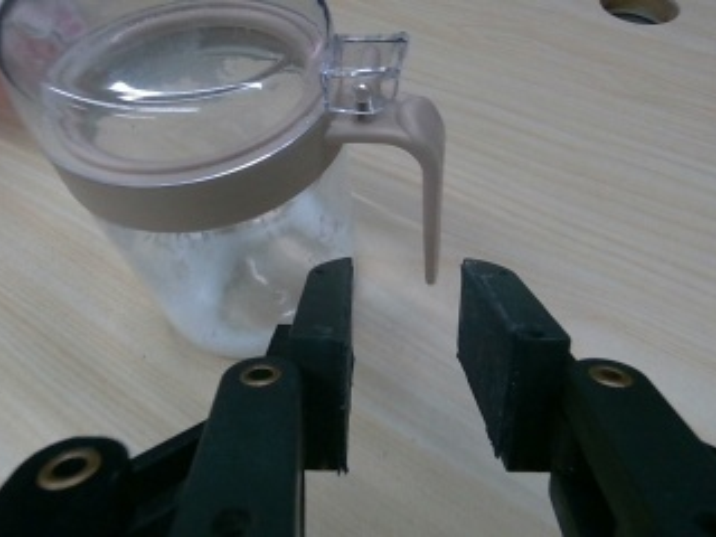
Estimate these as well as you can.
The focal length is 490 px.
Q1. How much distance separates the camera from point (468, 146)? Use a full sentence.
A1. Seen from the camera, point (468, 146) lies at a depth of 0.243 meters.

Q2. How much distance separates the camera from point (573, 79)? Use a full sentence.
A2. Seen from the camera, point (573, 79) lies at a depth of 0.272 meters.

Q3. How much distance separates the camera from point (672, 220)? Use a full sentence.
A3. Seen from the camera, point (672, 220) lies at a depth of 0.211 meters.

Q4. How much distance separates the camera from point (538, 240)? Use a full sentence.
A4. Seen from the camera, point (538, 240) lies at a depth of 0.208 meters.

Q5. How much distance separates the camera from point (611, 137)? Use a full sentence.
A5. Seen from the camera, point (611, 137) lies at a depth of 0.243 meters.

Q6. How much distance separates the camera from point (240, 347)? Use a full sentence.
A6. Seen from the camera, point (240, 347) lies at a depth of 0.178 meters.

